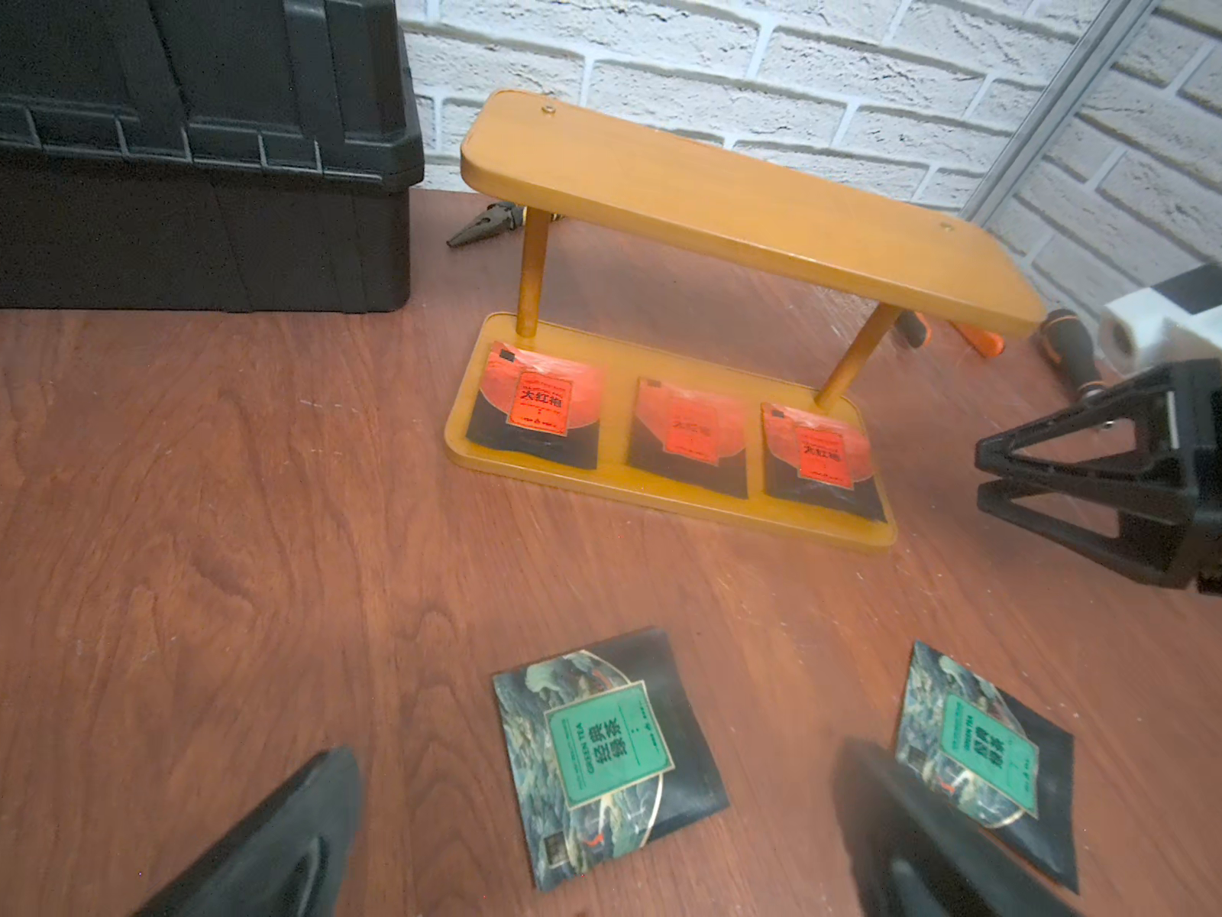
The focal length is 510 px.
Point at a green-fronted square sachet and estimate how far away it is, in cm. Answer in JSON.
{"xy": [609, 743], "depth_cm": 23.3}
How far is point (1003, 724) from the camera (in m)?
0.278
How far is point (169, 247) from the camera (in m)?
0.295
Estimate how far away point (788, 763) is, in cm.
24.9
